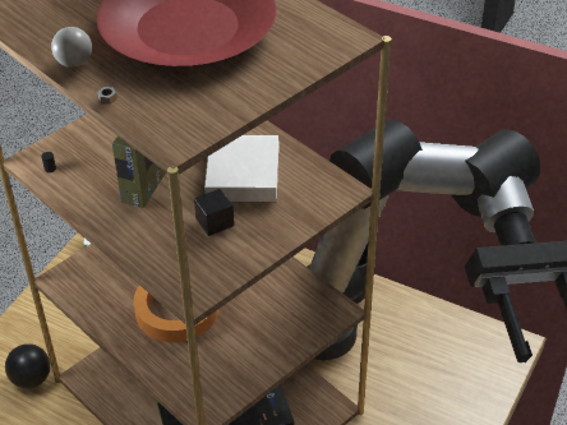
the plate seen at (187,14) or the ball seen at (27,365) nearer to camera
Answer: The plate
Distance of the ball seen at (27,365) relative to the plate seen at (187,14)?
Answer: 0.66 metres
What distance separates the block seen at (213,212) from the camera?
Answer: 1.20 metres
